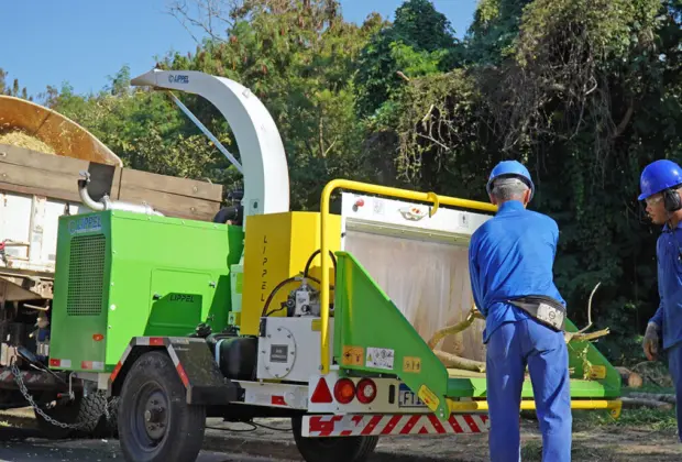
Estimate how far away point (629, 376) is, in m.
11.19
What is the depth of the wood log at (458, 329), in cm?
645.3
